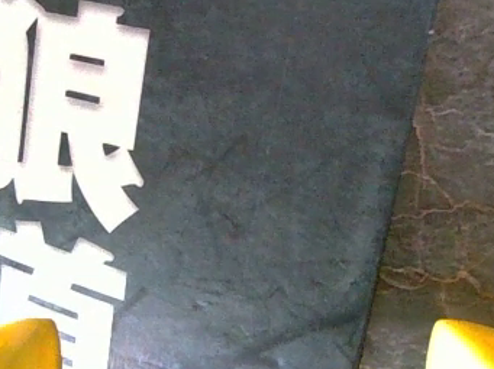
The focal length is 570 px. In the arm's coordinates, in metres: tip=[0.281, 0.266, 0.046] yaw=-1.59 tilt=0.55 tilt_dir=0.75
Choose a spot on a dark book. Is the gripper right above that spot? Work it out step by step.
Dark book: pixel (171, 102)
Going straight down, the gripper lands at: (270, 321)
Error right in the picture ≈ -0.020 m
Error up in the picture ≈ 0.041 m
Picture right, in the arm's axes = (cos(yaw), sin(yaw)) = (cos(-1.59), sin(-1.59)) = (-0.019, -1.000)
Picture up, in the arm's axes = (-sin(yaw), cos(yaw)) = (1.000, -0.019)
Move = error right * picture right + error up * picture up = -0.020 * (-0.019, -1.000) + 0.041 * (1.000, -0.019) = (0.041, 0.019) m
Goal = tip + move = (0.281, 0.266) + (0.041, 0.019) = (0.322, 0.285) m
Distance to move = sqrt(0.041^2 + 0.019^2) = 0.045 m
Lined up (within 0.02 m)? 0.045 >= 0.02, so no
